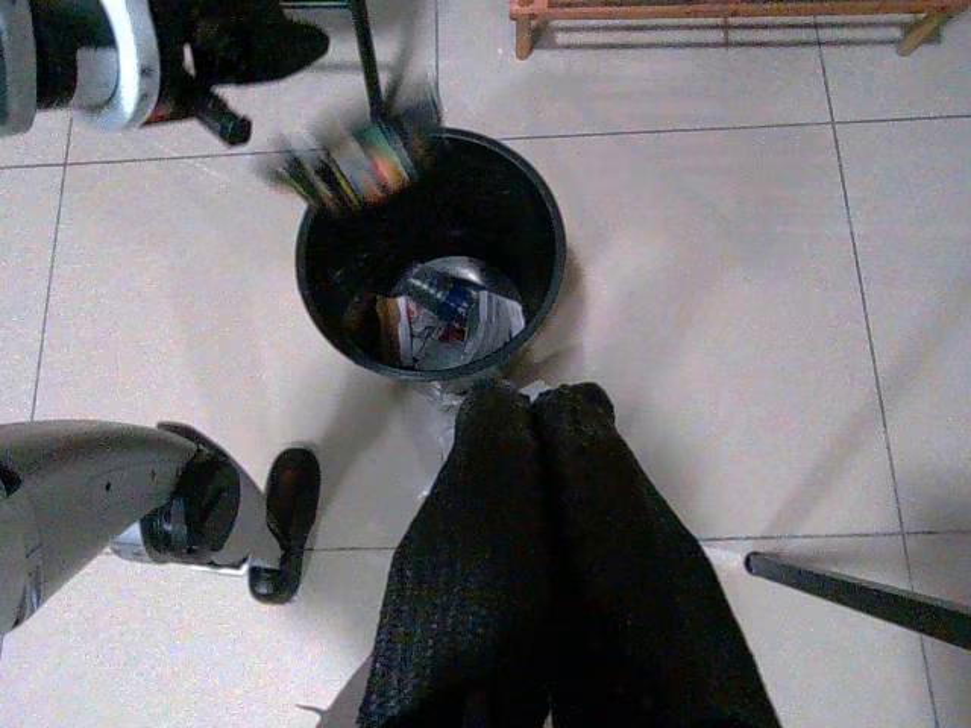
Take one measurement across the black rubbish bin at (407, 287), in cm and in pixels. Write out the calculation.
True span ≈ 25.1 cm
Edges: (325, 337), (554, 200)
Span in pixels = √((554 − 325)² + (337 − 200)²) = 267 px
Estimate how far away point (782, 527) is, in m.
0.726
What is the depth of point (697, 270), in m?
0.795
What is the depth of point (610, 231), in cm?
81.0
